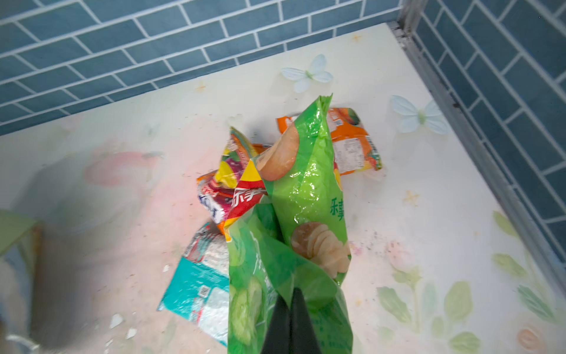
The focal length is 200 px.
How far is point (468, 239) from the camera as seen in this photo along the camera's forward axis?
297 mm

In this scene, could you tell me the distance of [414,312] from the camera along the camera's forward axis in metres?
0.274

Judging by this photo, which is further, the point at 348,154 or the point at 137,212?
the point at 137,212

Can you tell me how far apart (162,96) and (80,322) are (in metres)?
0.440

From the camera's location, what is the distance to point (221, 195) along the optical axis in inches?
12.50

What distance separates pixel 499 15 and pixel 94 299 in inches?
30.91

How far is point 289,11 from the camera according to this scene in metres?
0.428

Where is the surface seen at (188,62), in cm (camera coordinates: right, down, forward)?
(-23.8, -27.4, 47.6)

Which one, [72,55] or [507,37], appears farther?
[72,55]

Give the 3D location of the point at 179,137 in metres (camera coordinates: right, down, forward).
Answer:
(-0.234, -0.097, 0.430)

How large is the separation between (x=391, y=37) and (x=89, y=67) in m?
0.678

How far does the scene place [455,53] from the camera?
402 millimetres

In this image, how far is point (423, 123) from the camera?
1.211 ft

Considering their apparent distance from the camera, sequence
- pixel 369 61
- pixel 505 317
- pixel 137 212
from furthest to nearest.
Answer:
pixel 369 61 > pixel 137 212 > pixel 505 317

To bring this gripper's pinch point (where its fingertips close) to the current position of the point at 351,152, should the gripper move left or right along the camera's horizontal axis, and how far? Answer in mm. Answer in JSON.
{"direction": "right", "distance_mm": 103}

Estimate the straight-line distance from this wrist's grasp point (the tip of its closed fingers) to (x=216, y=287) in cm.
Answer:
22.8

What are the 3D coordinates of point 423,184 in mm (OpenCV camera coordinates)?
(225, -1, 332)

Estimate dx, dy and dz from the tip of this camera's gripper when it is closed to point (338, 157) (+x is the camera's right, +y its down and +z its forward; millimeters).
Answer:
(81, -91, 218)

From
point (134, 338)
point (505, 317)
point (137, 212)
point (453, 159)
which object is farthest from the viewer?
point (137, 212)

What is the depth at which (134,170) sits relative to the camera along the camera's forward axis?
415mm

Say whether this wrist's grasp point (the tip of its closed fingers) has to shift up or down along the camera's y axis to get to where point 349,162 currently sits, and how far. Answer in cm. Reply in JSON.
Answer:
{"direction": "up", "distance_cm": 8.4}

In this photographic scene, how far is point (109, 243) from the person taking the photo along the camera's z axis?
0.365 meters

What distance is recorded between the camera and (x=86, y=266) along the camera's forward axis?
1.166 ft

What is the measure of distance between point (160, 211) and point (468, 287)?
50.9 cm

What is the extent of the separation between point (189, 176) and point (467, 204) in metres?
0.486

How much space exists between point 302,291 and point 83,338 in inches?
17.34

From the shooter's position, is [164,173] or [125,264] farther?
[164,173]
